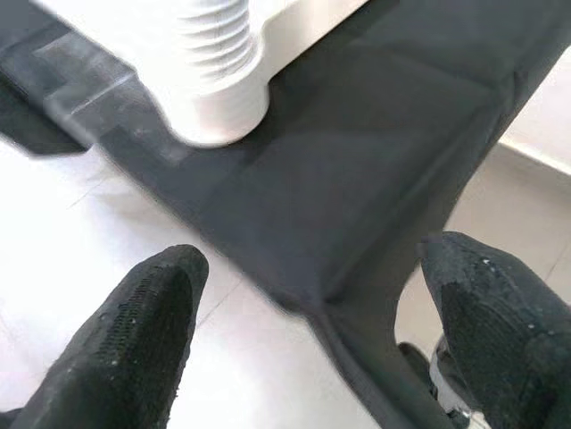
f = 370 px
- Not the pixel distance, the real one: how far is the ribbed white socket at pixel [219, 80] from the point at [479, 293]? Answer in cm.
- 16.3 centimeters
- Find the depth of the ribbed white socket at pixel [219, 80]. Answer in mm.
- 190 millimeters
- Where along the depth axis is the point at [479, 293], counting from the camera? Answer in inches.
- 2.9 inches
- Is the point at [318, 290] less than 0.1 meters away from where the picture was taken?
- no
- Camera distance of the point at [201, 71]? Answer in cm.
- 18.0 centimeters
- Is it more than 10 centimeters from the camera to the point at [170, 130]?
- yes
